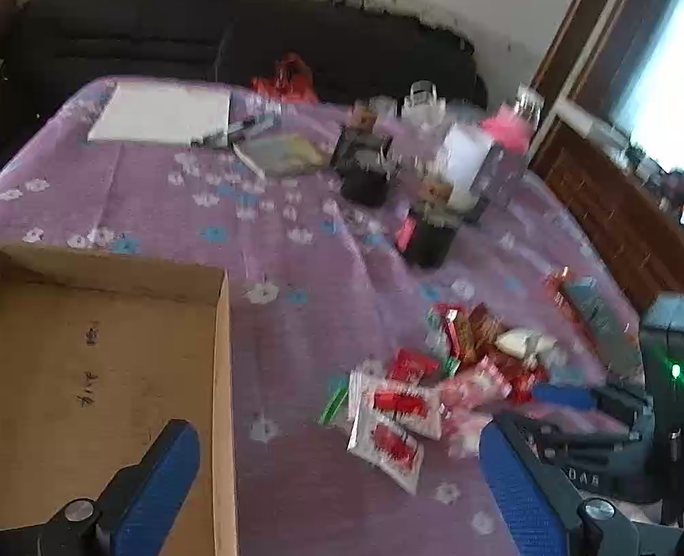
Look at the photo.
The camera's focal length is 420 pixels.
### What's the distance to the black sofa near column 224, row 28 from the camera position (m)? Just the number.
1.180

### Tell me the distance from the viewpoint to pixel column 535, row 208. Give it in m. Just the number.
0.660

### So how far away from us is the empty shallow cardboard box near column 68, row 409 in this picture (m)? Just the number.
0.208

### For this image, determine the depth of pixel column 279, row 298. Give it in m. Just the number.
0.328

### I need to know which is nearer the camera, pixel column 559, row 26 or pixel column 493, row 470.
pixel column 493, row 470

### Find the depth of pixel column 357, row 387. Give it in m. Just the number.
0.289

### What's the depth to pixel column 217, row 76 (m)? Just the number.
1.227

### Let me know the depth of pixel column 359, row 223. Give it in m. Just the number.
0.444

